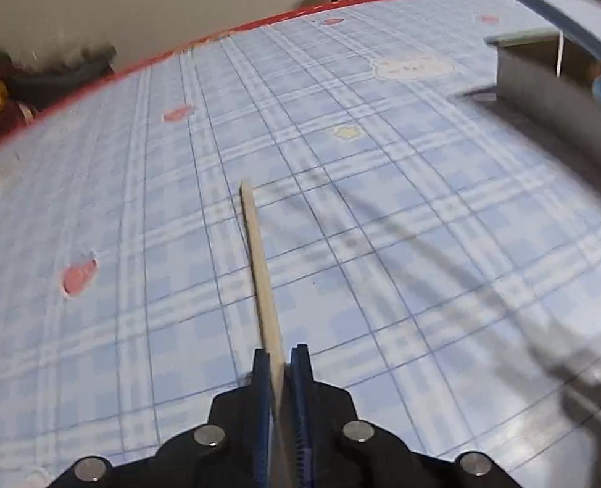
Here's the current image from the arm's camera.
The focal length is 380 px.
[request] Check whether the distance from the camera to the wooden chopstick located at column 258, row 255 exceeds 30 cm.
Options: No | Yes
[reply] No
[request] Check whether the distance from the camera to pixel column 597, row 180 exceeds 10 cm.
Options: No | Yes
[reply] Yes
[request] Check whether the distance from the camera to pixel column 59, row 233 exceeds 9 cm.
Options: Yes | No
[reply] Yes
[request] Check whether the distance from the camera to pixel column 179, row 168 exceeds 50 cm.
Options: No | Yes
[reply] No
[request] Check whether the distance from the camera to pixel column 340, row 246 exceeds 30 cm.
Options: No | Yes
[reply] No
